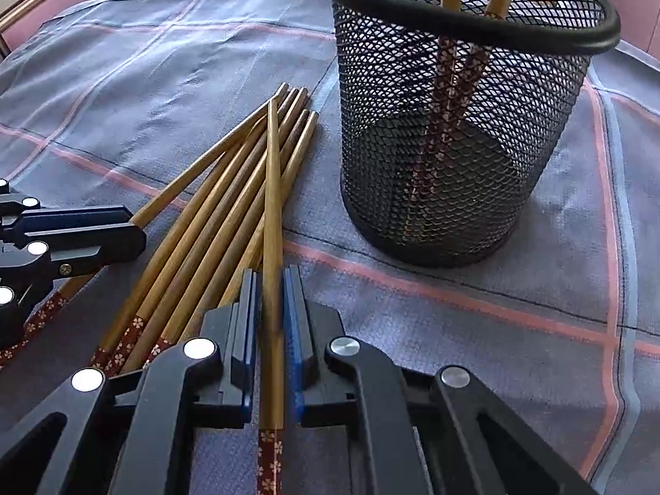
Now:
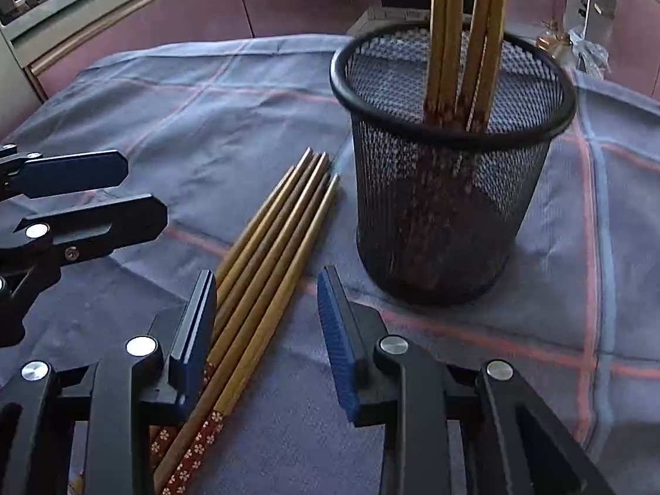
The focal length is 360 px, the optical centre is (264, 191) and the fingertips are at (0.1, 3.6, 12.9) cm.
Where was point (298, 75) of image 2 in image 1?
[271, 9]
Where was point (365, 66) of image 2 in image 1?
out of view
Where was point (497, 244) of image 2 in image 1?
[511, 193]
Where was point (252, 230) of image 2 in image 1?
[216, 177]
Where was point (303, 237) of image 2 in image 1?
[277, 184]
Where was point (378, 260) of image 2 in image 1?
[367, 210]
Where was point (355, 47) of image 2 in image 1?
out of view
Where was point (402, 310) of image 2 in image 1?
[398, 272]
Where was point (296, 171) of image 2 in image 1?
[269, 108]
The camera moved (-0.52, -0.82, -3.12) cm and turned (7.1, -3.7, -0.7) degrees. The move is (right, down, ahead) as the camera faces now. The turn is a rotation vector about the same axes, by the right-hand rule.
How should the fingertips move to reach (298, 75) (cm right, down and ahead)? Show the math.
Match in image 1: (271, 9)
Lens distortion: too large to triangulate
Depth by eye ~ 30.7 cm
Right of the camera ~ 3.0 cm
Down from the camera ~ -10.3 cm
Offset = (right, down, depth) - fingertips = (3.0, -10.3, 30.7) - (0.1, 3.6, 12.9) = (2.9, -13.9, 17.8) cm
Between the fingers? no
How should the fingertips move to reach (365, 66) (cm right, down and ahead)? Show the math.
Match in image 1: out of view, so can't triangulate
Depth by eye ~ 13.5 cm
Right of the camera ~ 4.1 cm
Down from the camera ~ -5.0 cm
Offset = (right, down, depth) - fingertips = (4.1, -5.0, 13.5) - (0.1, 3.6, 12.9) = (4.0, -8.6, 0.6) cm
Between the fingers? no
